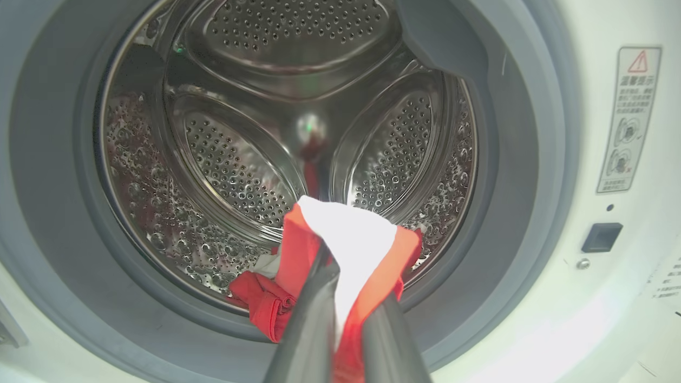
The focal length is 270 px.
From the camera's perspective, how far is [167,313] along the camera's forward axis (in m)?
0.18

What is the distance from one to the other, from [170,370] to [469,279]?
0.20 metres

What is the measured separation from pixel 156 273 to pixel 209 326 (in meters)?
0.06

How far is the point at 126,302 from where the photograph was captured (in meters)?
0.17

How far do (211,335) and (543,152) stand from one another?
9.06 inches

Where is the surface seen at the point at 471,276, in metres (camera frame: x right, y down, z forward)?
(0.086, 0.056, 0.169)

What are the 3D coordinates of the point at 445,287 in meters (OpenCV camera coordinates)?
(0.075, 0.068, 0.183)

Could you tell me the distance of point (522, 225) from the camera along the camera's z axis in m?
0.14

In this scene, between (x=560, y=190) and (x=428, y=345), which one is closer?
(x=560, y=190)

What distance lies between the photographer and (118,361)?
5.59 inches

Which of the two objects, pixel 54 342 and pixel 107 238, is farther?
pixel 107 238

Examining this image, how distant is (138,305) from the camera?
17.0 centimetres

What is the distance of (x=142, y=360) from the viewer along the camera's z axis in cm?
14.8

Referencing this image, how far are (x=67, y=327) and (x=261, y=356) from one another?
0.374 feet

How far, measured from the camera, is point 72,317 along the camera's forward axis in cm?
13.7

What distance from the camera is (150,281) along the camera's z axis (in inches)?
7.46
